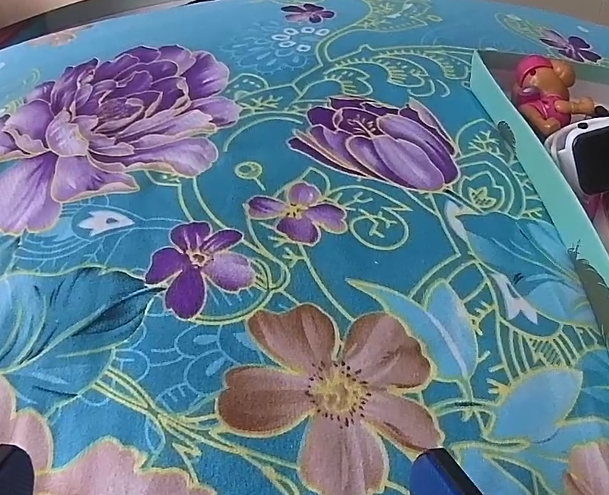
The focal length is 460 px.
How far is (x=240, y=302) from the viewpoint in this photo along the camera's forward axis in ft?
0.566

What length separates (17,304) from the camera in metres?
0.173

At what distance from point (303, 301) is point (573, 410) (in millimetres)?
114

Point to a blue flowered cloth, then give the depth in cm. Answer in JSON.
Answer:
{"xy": [135, 275], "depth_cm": 18.3}

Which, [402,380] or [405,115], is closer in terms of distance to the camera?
[402,380]

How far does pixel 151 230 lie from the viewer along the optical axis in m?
0.200

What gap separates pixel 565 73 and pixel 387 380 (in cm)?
22.2

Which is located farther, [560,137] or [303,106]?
[303,106]

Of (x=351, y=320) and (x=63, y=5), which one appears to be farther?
(x=63, y=5)

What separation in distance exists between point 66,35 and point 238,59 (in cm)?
23.1

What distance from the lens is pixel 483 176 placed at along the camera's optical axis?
0.226 metres

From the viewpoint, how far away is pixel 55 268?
0.187 m

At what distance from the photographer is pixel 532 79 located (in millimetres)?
244

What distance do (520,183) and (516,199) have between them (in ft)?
0.048

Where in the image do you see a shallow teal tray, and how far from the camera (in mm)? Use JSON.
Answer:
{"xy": [571, 231], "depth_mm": 182}

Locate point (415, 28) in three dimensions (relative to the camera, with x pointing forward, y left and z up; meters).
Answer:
(0.339, -0.098, 0.182)

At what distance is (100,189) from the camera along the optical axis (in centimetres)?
22.4

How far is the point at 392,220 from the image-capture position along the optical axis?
20.3 cm

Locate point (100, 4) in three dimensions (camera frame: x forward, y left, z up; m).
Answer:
(1.382, 0.691, 0.930)
